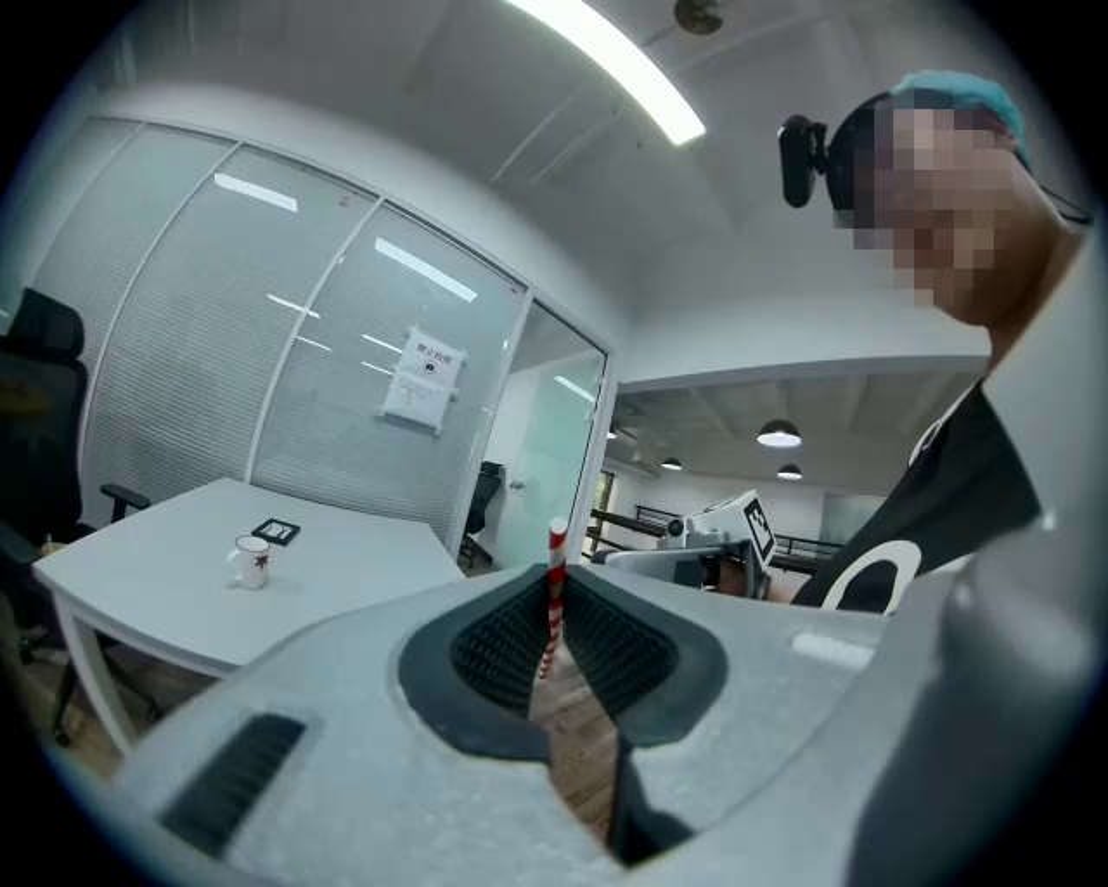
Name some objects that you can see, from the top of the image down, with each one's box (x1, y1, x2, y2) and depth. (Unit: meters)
white paper sign: [396, 327, 467, 390]; 1.274 m
white paper sign: [383, 367, 452, 433]; 1.236 m
black pendant lamp: [757, 419, 802, 449]; 2.488 m
black office chair: [459, 461, 504, 567]; 2.864 m

